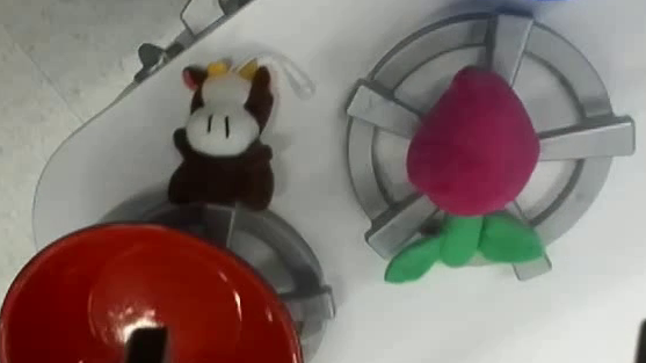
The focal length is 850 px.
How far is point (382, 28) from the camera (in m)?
0.423
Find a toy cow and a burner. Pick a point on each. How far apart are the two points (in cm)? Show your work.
Toy cow: pixel (225, 171), depth ~ 43.1 cm
Burner: pixel (488, 41), depth ~ 40.6 cm
Offset in the image plane ~ 14.0 cm
Depth offset = 43.1 - 40.6 = 2.5 cm
Distance = sqrt(offset in the image plane**2 + depth offset**2) = sqrt(14.0**2 + 2.5**2) = 14.2 cm
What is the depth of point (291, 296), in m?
0.476
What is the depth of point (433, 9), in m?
0.417
